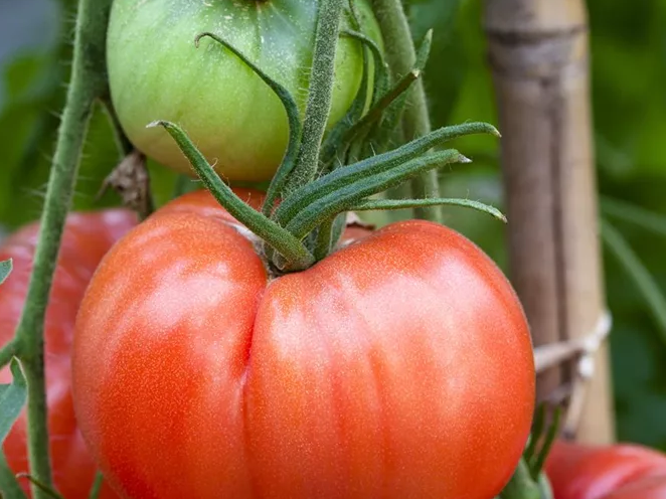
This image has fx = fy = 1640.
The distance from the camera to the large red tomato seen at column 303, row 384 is 299 mm.
